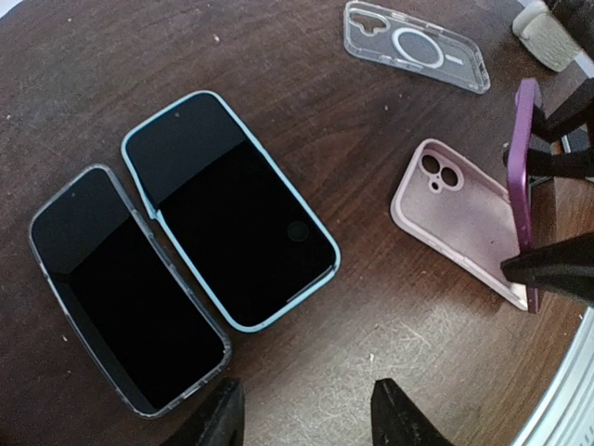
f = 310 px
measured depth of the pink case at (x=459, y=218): 21.0 cm
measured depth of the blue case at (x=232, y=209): 17.7 cm
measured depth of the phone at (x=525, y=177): 9.4 cm
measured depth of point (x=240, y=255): 17.2 cm
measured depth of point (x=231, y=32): 22.5 cm
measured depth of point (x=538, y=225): 22.7 cm
